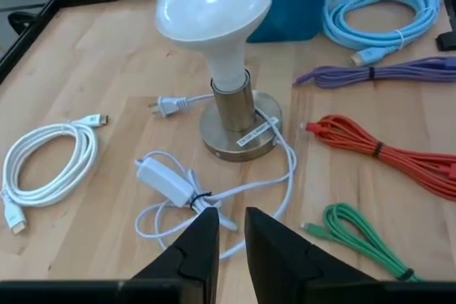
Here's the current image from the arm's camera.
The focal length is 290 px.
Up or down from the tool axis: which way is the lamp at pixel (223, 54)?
up
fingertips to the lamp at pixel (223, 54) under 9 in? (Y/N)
Y
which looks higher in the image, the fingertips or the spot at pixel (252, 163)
the spot at pixel (252, 163)
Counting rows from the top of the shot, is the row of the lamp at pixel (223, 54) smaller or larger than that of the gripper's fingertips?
smaller
